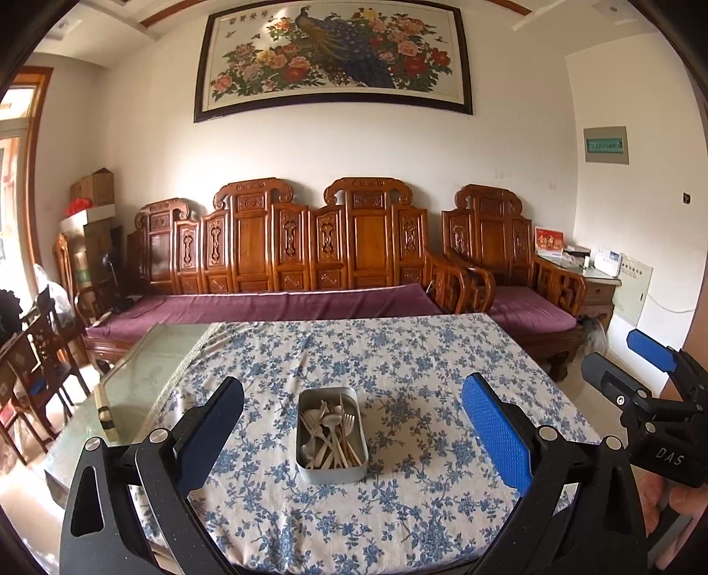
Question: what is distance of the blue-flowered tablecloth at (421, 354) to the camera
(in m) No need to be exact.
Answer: 0.77 metres

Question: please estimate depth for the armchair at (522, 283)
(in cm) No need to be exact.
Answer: 162 centimetres

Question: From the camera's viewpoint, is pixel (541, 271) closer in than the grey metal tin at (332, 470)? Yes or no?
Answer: no

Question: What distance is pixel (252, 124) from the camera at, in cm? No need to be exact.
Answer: 134 centimetres

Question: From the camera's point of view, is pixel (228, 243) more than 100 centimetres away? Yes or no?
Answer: yes

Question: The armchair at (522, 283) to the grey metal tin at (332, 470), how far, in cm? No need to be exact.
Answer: 177 centimetres

